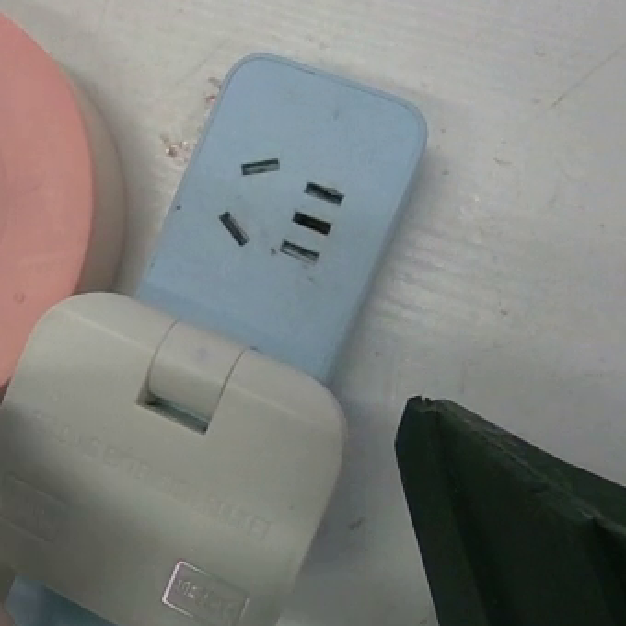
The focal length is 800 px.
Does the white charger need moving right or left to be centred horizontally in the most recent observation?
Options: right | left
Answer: right
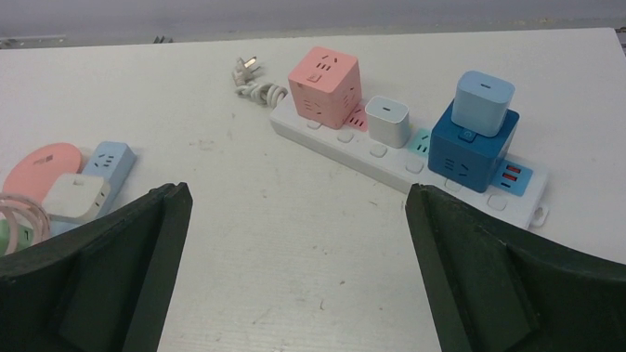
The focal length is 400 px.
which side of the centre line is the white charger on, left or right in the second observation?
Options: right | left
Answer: left
